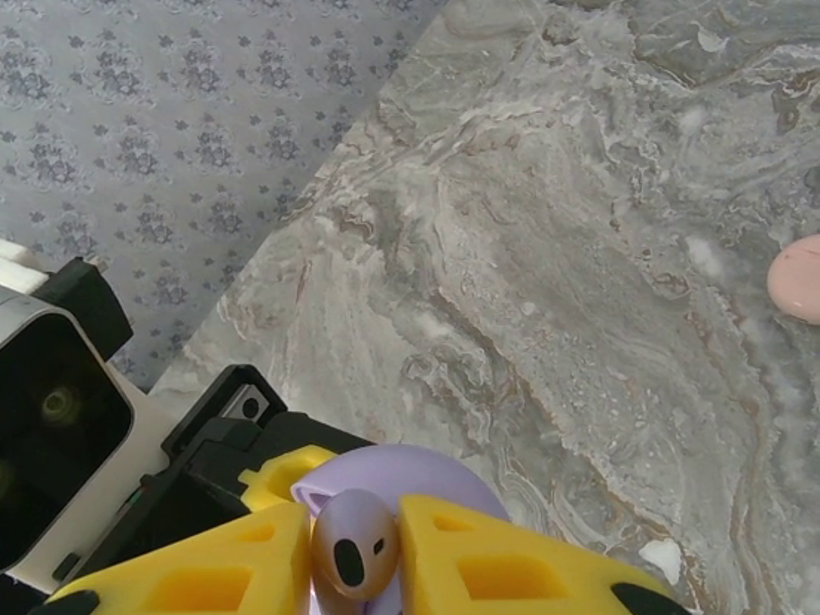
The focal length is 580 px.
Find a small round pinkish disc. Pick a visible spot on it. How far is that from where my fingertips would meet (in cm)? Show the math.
Where the fingertips would meet: pixel (353, 524), depth ≈ 9.4 cm
Small round pinkish disc: pixel (795, 271), depth ≈ 30.0 cm
Ahead = object depth − fingertip depth = 30.0 − 9.4 = 20.6 cm
Right of the fingertips ≈ 23.3 cm
Down from the fingertips ≈ -5.3 cm
Total distance = √(ahead² + right² + down²) = √(20.6² + 23.3² + (-5.3)²) = 31.5 cm
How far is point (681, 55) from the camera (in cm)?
42.9
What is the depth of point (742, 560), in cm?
27.7
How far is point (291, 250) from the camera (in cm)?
65.1
